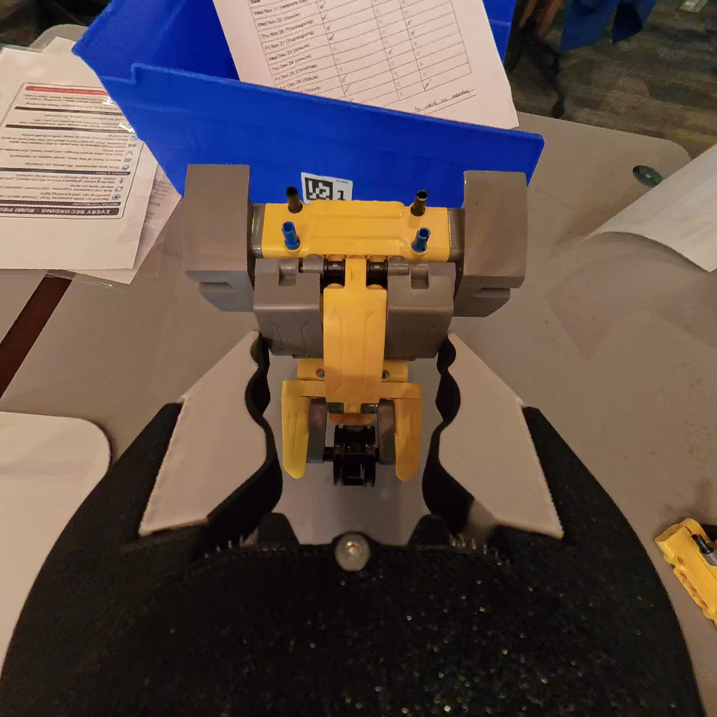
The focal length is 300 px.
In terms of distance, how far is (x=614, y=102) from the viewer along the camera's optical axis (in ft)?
5.701

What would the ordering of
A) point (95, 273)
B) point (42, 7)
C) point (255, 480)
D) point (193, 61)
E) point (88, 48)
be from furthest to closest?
point (42, 7) > point (193, 61) > point (95, 273) > point (88, 48) > point (255, 480)

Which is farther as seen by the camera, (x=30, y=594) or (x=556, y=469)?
(x=30, y=594)

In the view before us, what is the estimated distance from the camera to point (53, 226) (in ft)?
0.807

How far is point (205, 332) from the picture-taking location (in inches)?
8.92

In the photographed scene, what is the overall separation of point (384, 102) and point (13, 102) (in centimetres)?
35.8

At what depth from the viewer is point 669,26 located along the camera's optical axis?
7.128ft

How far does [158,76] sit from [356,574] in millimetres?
265

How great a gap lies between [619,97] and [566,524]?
270.2 cm

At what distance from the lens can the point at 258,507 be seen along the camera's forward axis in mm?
68

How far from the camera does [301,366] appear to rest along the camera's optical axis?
5.87 inches

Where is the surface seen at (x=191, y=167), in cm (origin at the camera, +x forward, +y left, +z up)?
(10.4, 5.8, 6.5)

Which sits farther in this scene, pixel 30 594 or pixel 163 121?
pixel 163 121

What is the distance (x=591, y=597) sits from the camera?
0.165 feet

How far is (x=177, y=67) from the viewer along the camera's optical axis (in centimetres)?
24.6

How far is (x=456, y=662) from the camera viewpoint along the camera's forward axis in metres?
0.041

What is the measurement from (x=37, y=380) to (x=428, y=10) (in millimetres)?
421

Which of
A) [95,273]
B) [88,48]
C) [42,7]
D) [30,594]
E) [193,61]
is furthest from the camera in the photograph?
[42,7]

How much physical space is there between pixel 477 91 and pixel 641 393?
0.287 m

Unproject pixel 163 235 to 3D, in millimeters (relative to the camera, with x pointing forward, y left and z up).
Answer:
(255, 164, 103)

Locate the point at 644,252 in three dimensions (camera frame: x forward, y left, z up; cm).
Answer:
(30.1, -27.9, 10.3)

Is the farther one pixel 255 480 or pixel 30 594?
pixel 30 594

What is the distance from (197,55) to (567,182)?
37.8 cm
